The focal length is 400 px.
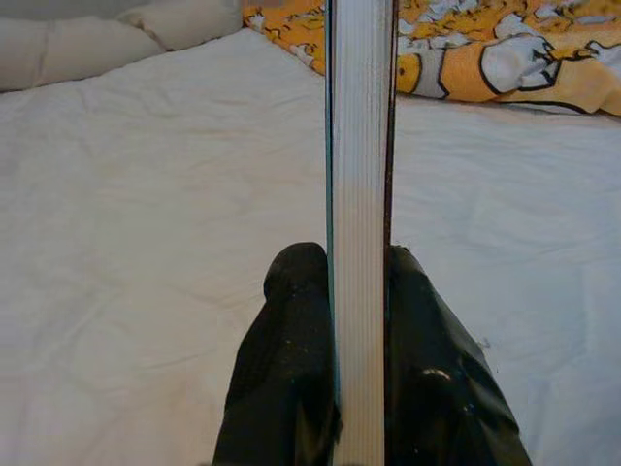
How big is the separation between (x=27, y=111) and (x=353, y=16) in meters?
0.981

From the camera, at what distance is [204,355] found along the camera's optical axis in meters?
0.312

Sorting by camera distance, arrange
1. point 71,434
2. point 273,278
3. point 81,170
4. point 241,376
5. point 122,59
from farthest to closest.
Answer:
1. point 122,59
2. point 81,170
3. point 71,434
4. point 273,278
5. point 241,376

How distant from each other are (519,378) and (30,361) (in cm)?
38.2

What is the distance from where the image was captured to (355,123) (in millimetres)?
71

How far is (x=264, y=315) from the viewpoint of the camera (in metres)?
0.072

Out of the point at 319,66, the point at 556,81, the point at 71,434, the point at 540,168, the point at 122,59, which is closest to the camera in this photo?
the point at 71,434

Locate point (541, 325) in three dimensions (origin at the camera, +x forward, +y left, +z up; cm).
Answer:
(30.3, -17.7, -7.1)

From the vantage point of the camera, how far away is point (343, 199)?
7.0cm

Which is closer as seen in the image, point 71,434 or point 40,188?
point 71,434

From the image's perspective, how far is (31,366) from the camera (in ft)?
1.050

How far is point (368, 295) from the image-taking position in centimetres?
6.7

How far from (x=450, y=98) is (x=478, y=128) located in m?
0.089

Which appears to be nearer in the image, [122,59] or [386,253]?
[386,253]

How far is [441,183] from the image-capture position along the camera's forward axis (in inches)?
17.36

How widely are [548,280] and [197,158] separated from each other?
0.458 meters

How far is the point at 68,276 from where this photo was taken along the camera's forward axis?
15.95 inches

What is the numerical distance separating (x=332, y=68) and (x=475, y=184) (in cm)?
39.9

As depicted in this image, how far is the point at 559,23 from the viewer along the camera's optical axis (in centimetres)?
73.1

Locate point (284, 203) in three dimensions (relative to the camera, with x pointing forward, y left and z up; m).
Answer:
(0.456, 0.032, 0.035)

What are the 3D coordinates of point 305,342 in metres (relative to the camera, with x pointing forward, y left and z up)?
(0.063, 0.001, -0.017)

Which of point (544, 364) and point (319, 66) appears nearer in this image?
point (544, 364)

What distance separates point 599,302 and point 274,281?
0.333 meters
